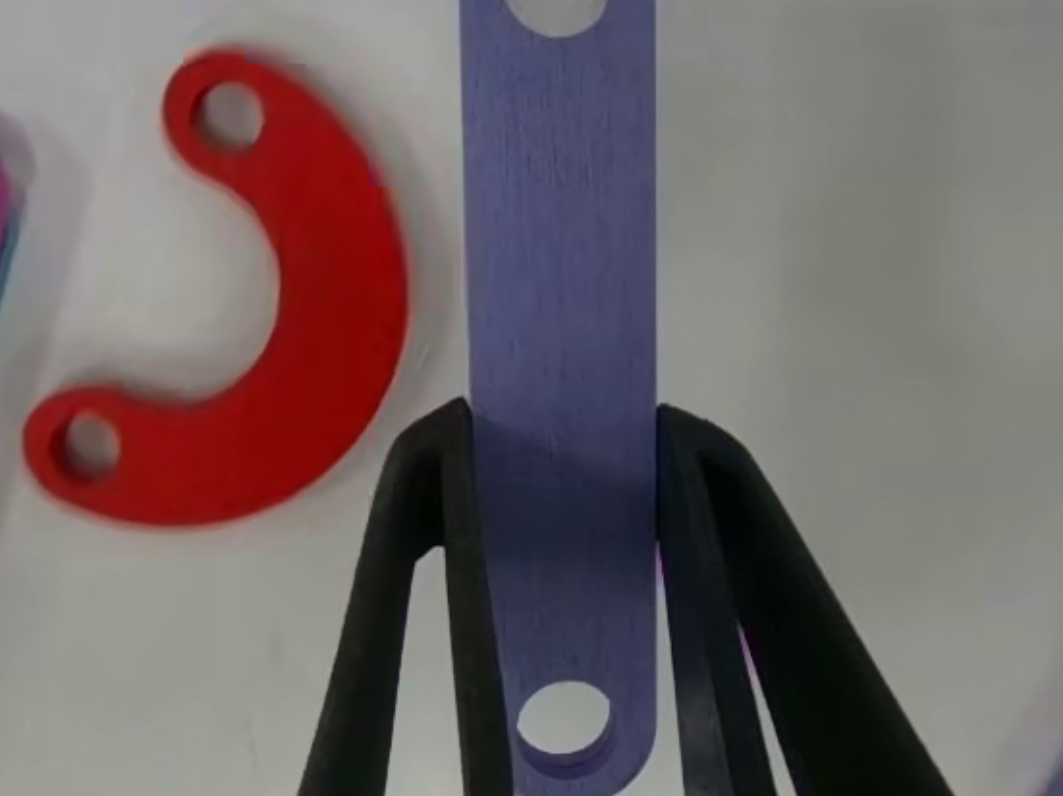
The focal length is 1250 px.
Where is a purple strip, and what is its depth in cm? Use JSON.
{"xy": [556, 203], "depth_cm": 11.8}
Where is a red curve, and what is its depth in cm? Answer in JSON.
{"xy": [274, 367], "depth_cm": 17.7}
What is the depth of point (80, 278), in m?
0.179
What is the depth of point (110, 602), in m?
0.186
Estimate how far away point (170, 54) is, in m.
0.174
